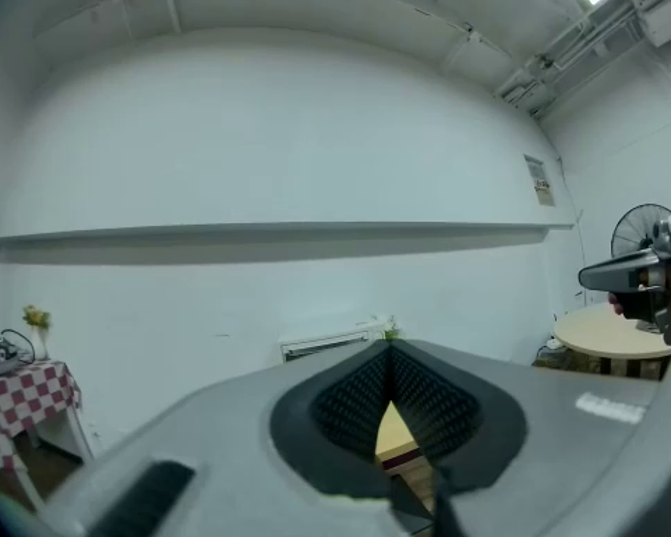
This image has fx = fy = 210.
Depth of the spot at pixel column 454, row 129 from the viewer (centimeters)? Return JSON.
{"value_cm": 117}
i need the depth for the spot at pixel column 466, row 290
[centimeters] Return JSON.
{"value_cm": 123}
nearer the camera? the spot at pixel column 534, row 76 or the spot at pixel column 536, row 94
Return JSON.
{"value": "spot at pixel column 534, row 76"}
Guess how far the spot at pixel column 367, row 406 is from the lens. [centimeters] Return JSON.
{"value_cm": 9}
camera distance: the spot at pixel column 268, row 329 less than the spot at pixel column 419, row 248? Return JSON.
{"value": true}
What's the length of the vector from the spot at pixel column 536, row 94 to the spot at pixel column 268, row 329 (centimeters)? Return JSON.
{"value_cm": 337}
